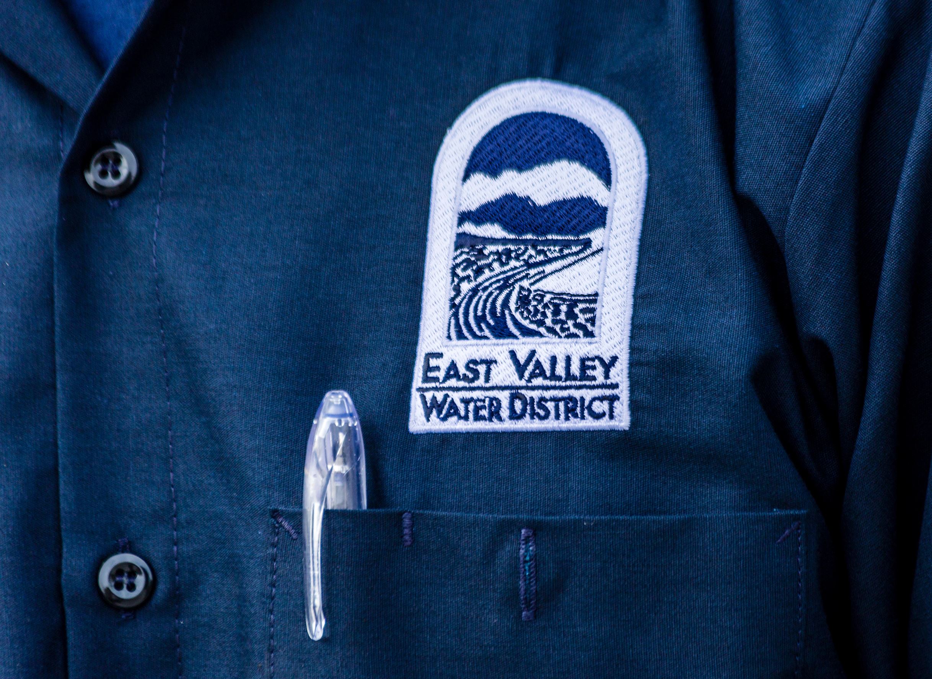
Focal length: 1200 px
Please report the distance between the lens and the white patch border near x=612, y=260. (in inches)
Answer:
I'd estimate 10.2 in.
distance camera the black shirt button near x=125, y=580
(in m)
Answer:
0.258 m or so.
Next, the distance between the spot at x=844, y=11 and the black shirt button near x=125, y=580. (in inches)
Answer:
~7.8 in
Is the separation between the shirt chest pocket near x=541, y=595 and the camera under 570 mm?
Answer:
Yes
